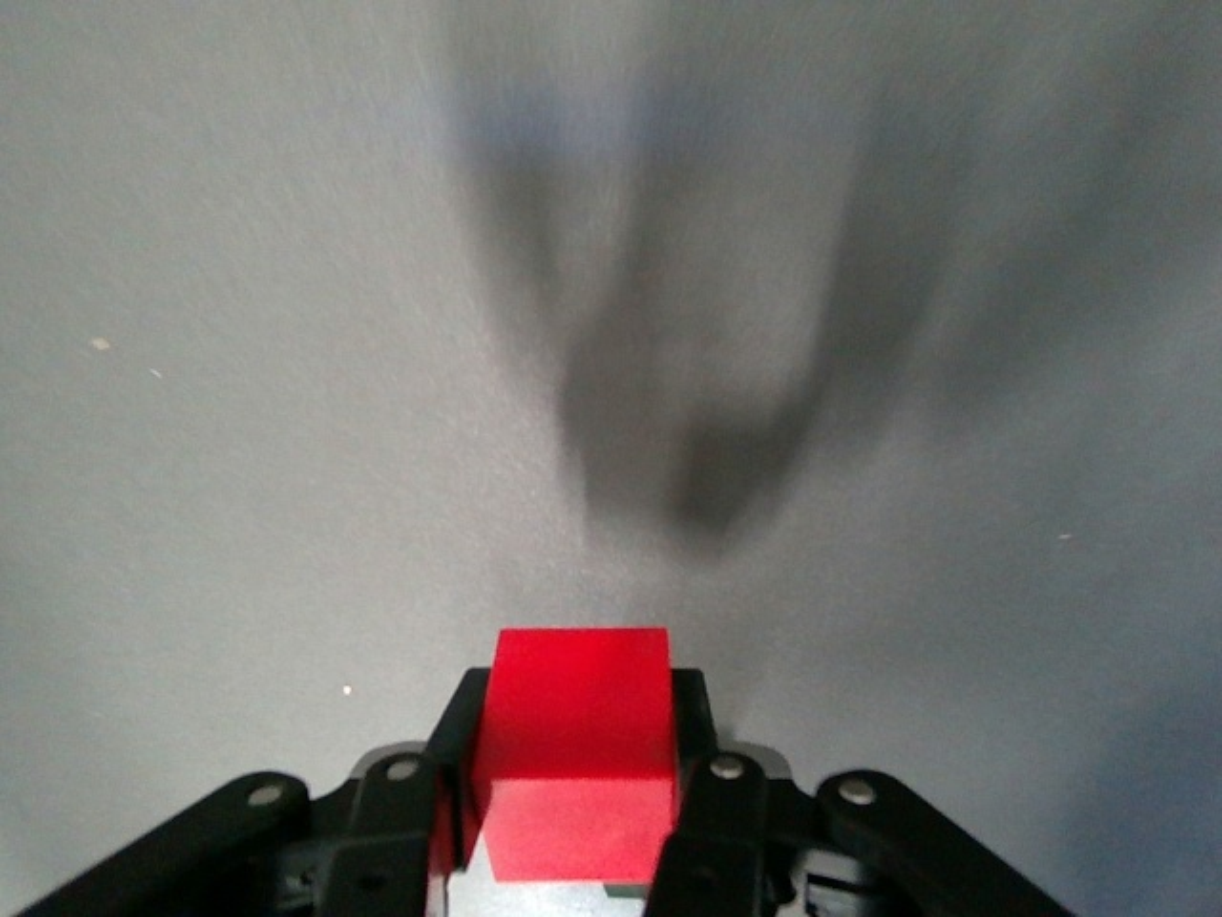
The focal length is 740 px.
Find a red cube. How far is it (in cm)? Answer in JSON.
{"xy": [575, 742], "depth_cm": 13.1}
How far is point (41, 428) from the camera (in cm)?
18.5
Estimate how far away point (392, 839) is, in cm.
9.5
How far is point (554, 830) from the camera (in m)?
0.132
